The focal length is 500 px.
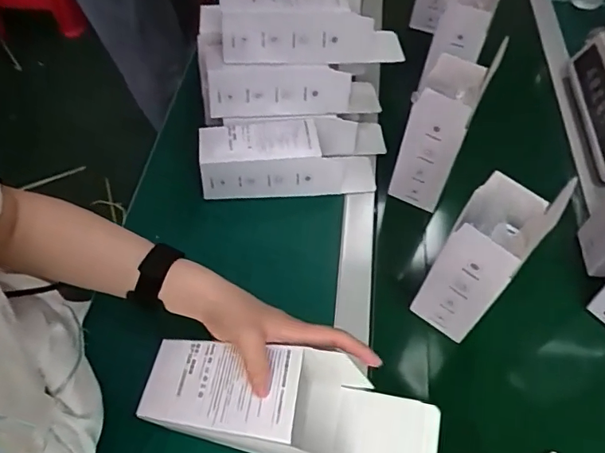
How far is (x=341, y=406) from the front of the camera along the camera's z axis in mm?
427

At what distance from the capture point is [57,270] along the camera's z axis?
438mm

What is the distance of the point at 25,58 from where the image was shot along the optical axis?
1974mm

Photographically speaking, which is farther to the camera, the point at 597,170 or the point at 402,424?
the point at 597,170

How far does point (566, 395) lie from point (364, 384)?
57.0cm

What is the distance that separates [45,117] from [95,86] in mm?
238

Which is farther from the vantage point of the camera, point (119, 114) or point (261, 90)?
point (119, 114)

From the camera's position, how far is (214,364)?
0.431m

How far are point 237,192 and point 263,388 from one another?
35.9 centimetres

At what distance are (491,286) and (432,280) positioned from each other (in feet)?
0.245

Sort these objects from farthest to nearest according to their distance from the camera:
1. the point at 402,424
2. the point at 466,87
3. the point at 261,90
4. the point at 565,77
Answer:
the point at 565,77, the point at 261,90, the point at 466,87, the point at 402,424

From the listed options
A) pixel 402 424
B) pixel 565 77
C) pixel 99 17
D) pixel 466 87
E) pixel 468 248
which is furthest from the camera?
pixel 99 17

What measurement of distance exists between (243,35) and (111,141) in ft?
5.456

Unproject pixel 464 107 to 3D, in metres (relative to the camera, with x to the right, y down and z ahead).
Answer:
(0.179, -0.131, 0.555)

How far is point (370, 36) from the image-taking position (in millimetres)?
658

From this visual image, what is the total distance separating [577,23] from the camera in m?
1.089

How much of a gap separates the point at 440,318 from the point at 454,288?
68mm

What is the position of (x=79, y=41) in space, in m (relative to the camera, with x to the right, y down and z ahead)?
(-0.898, -0.744, 2.019)

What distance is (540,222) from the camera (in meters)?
0.469

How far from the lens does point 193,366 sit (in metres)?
0.443

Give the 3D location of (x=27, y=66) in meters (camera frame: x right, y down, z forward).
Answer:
(-1.088, -0.635, 1.987)

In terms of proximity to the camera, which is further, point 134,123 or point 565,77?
point 134,123

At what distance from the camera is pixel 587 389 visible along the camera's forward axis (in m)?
0.797
